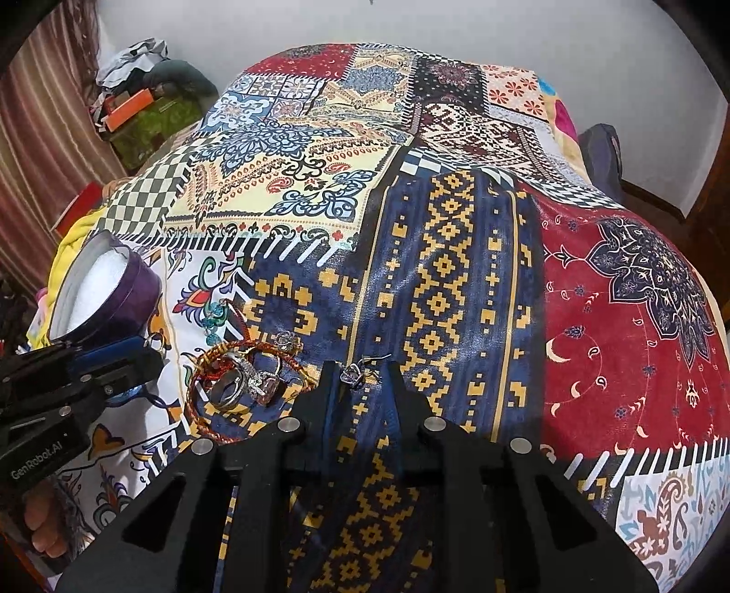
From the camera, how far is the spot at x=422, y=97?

38.3 centimeters

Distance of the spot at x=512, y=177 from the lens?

16.4 centimeters

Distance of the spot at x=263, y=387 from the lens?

12.1 centimeters

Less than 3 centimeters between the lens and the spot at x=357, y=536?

no

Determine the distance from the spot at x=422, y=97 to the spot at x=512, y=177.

34.3 centimeters

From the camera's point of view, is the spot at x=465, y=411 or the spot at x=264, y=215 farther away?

the spot at x=264, y=215

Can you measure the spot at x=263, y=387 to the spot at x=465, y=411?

8.9 centimeters

